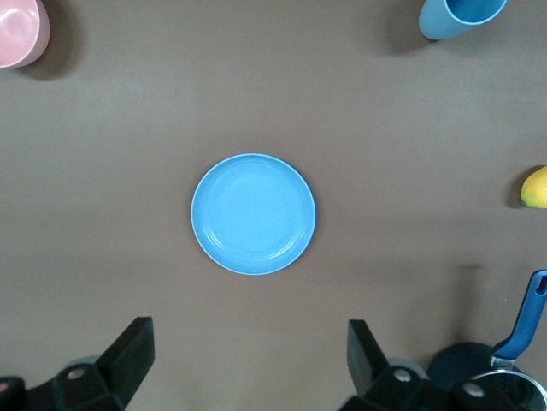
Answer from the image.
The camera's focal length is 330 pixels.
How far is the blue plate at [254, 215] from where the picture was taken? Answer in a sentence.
The estimated depth of the blue plate at [254, 215] from the camera is 54.2 cm.
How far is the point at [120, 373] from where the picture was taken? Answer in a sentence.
The estimated depth of the point at [120, 373] from the camera is 11.8 cm.
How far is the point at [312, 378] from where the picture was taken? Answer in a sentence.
The estimated depth of the point at [312, 378] from the camera is 60.8 cm.
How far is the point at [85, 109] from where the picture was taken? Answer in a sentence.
The estimated depth of the point at [85, 109] from the camera is 51.9 cm.
